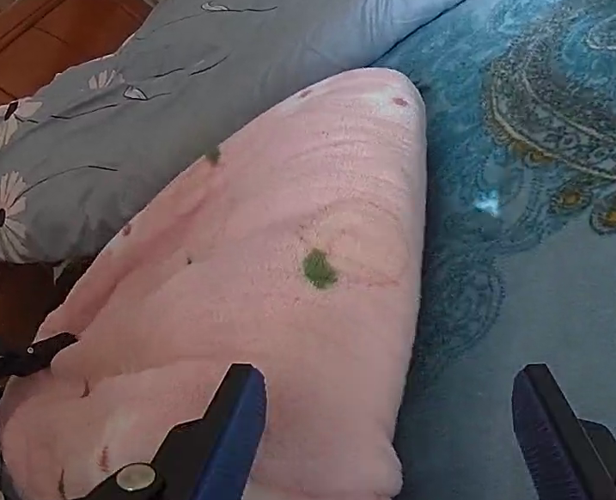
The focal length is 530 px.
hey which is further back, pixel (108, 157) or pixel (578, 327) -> Pixel (108, 157) is deeper.
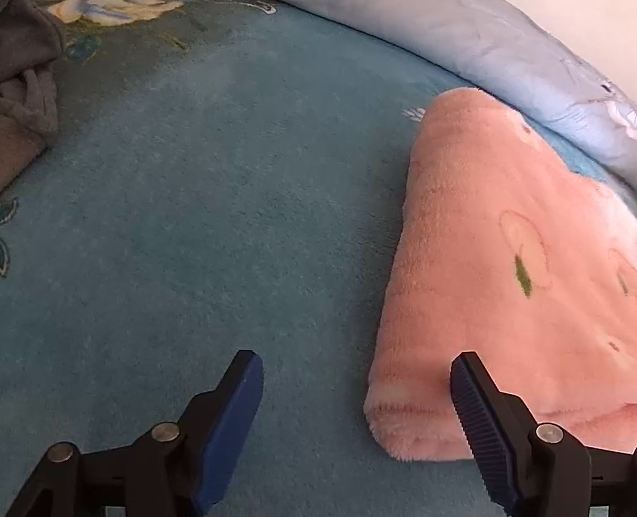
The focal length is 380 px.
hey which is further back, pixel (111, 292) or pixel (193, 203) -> Pixel (193, 203) is deeper.
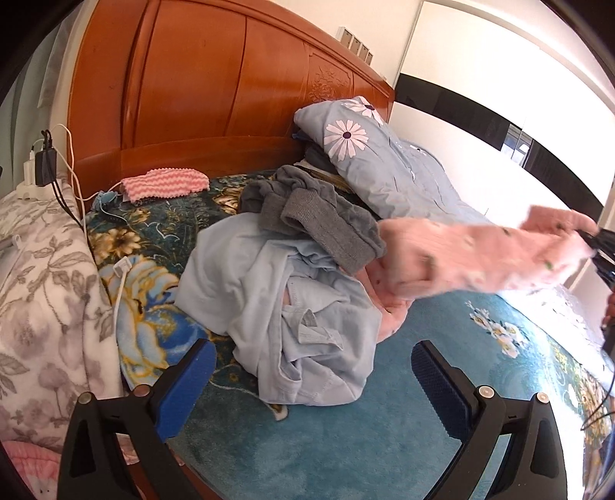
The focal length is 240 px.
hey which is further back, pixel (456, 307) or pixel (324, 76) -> Pixel (324, 76) is deeper.
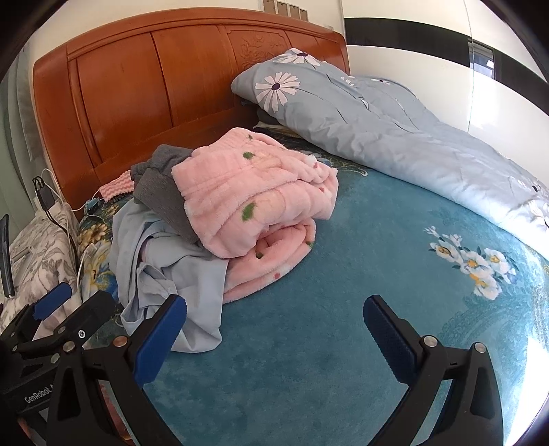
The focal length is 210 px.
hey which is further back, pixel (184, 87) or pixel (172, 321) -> Pixel (184, 87) is deeper.
